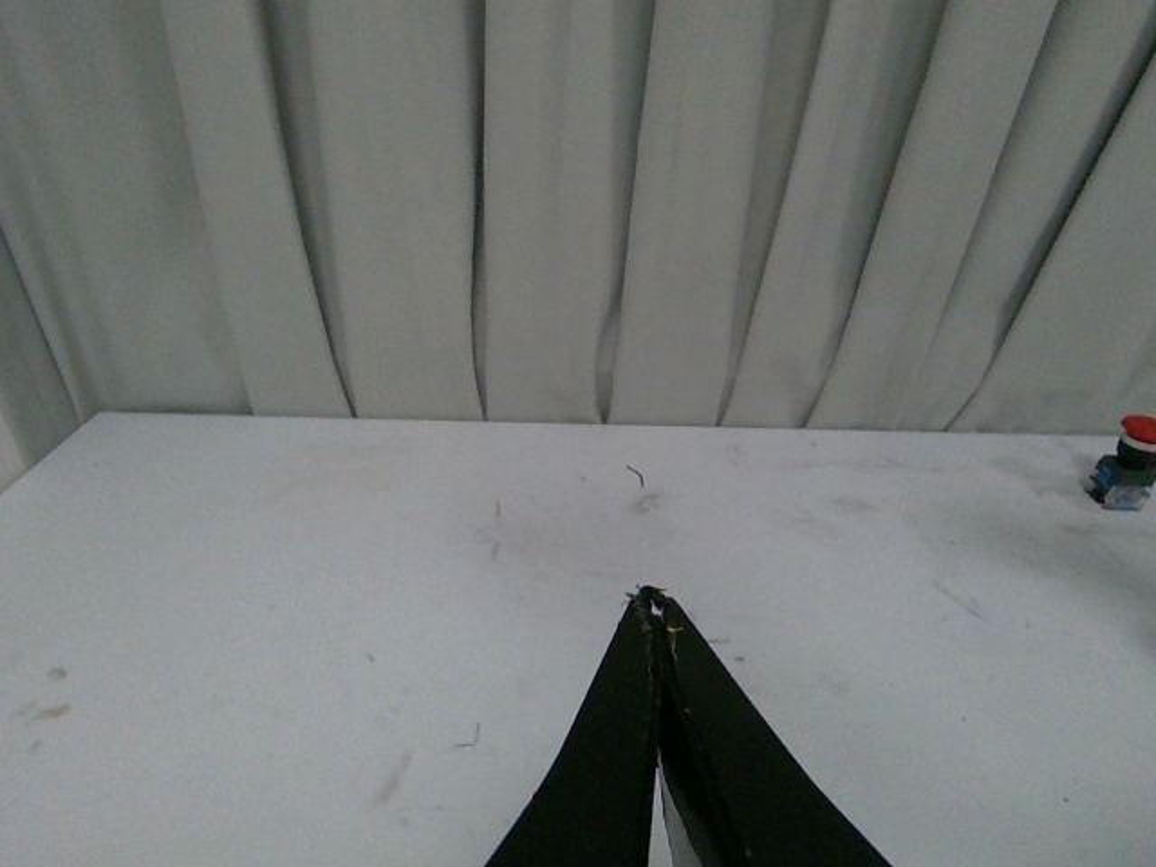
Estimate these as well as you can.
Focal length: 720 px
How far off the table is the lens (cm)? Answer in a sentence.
The camera is at 35.1 centimeters.

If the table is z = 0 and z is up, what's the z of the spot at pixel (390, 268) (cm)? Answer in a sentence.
It's 16.1 centimeters up.

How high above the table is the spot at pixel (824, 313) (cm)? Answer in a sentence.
It's 12.9 centimeters up.

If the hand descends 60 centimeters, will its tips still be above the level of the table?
No.

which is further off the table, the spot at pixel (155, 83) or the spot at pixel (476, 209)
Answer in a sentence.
The spot at pixel (155, 83) is higher.

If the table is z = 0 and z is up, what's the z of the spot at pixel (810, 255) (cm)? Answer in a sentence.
Its height is 18.2 centimeters.

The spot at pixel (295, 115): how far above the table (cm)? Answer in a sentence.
Its height is 27.3 centimeters.

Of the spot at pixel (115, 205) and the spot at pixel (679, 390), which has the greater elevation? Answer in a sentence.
The spot at pixel (115, 205) is higher.

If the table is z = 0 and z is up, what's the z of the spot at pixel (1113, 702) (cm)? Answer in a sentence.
It's 0.0 centimeters up.

